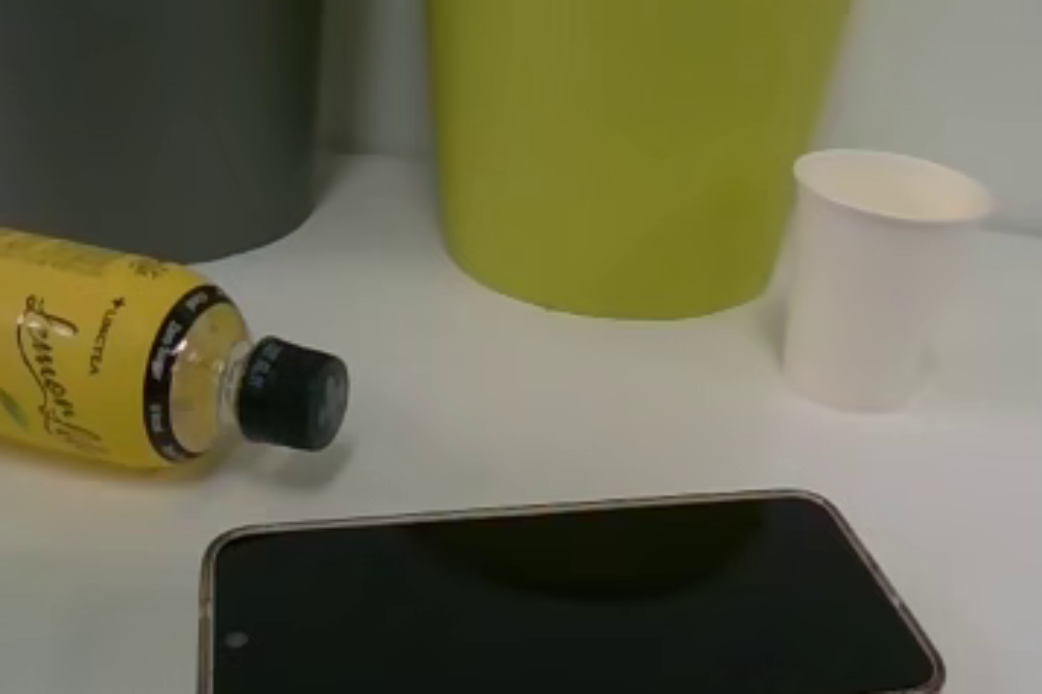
Question: Edge to edge, how wide is the small white paper cup seen at (871, 258)?
Answer: Just about 5.7 cm.

Question: Which is farther from the spot the photo was taken from, the black phone seen at (325, 660) or the small white paper cup seen at (871, 258)?
Answer: My answer is the small white paper cup.

Question: Tell me how long the small white paper cup seen at (871, 258) is, end to end.
Answer: It measures roughly 9.8 cm.

Question: Please report the distance between the lens and the yellow-labelled plastic bottle seen at (132, 360).
Answer: Depth: 32.0 cm.

